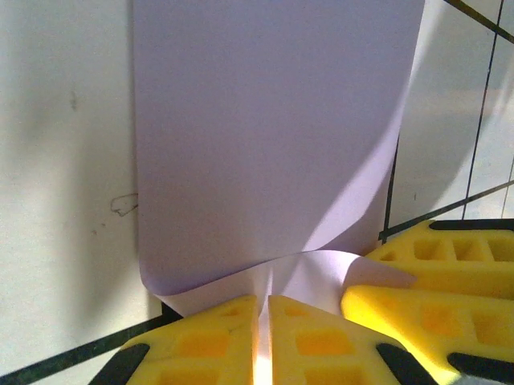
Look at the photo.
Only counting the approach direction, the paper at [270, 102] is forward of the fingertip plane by 0.7in.
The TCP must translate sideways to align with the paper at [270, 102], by 0.1in to the right.
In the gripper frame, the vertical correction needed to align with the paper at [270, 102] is 2.2in up.
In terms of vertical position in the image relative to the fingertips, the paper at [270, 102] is further up.
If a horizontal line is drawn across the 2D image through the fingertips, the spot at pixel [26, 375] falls below it.
